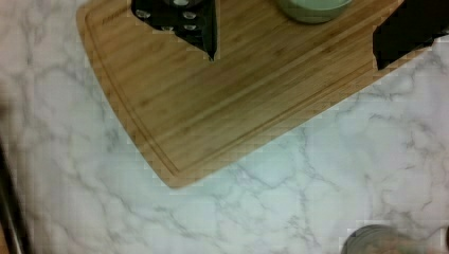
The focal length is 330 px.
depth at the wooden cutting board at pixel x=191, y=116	42.9 centimetres
